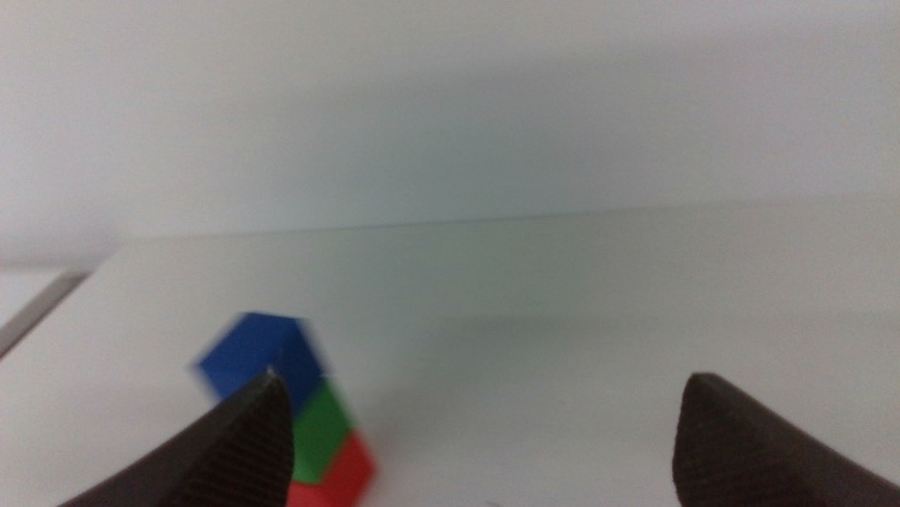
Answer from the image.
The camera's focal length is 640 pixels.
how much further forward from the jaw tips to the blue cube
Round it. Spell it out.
Nine inches
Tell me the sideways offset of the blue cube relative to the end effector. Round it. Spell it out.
Five inches to the left
